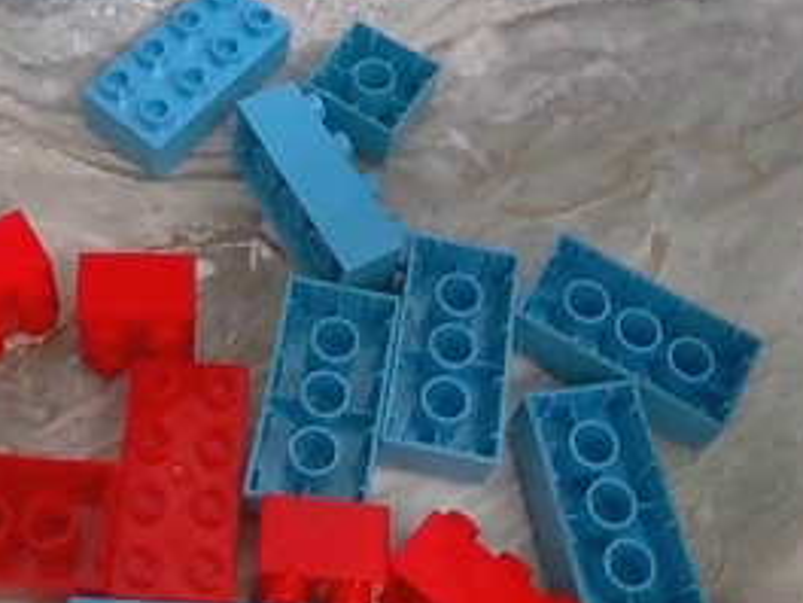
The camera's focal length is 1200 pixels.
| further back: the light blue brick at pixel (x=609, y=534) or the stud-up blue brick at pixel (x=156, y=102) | the stud-up blue brick |
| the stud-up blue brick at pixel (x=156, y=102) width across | 1.4 inches |
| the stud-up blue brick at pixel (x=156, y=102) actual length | 2.6 inches |
